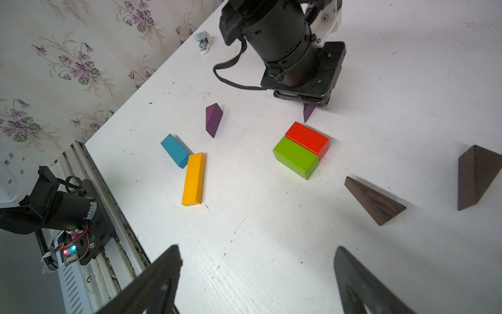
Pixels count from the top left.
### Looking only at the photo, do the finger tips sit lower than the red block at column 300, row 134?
Yes

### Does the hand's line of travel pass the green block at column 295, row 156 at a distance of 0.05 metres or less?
No

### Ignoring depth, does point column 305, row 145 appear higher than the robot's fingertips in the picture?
Yes

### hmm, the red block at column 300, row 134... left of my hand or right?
right

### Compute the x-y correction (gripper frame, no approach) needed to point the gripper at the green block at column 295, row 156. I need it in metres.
right: 0.06, down: 0.03

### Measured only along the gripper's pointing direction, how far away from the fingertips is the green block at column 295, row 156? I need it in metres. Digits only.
0.17

